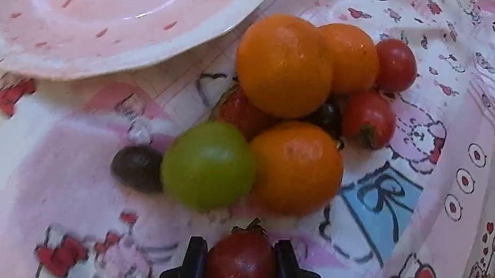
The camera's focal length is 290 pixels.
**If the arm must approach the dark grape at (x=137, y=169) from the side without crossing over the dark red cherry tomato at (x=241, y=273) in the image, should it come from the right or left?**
Left.

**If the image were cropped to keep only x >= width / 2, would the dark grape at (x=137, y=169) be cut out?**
Yes.

